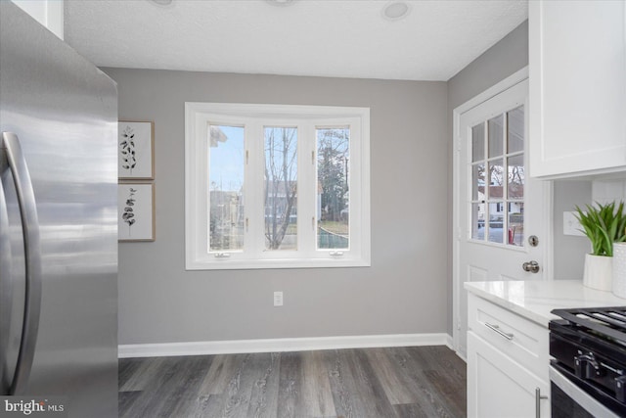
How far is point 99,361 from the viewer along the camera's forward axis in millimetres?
896

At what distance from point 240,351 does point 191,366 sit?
1.28 feet

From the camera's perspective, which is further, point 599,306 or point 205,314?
point 205,314

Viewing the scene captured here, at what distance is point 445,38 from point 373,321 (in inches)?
89.9

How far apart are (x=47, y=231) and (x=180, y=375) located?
1.90 meters

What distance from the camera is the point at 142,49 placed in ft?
6.97

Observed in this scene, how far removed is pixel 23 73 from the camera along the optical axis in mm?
633

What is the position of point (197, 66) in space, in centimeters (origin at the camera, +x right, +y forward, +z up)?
(-95, 236, 117)

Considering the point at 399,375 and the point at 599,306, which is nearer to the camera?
the point at 599,306

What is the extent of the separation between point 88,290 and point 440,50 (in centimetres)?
249

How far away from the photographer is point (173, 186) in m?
2.43

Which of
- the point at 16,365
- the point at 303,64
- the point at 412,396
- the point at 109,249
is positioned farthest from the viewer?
the point at 303,64

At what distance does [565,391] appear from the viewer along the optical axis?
33.9 inches

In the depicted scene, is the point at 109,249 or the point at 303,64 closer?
the point at 109,249

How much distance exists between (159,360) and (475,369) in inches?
90.4

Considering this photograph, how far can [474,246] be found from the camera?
2244mm

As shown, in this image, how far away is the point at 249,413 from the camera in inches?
68.9

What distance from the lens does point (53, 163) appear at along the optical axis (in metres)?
0.71

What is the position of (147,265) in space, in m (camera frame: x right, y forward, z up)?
(-1.39, 2.42, -0.48)

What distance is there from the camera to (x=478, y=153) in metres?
2.24

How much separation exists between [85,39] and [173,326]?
88.1 inches

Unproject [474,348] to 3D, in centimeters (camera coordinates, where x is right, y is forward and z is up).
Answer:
(74, 132, -64)

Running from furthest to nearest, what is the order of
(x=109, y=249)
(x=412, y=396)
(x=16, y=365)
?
(x=412, y=396) > (x=109, y=249) > (x=16, y=365)
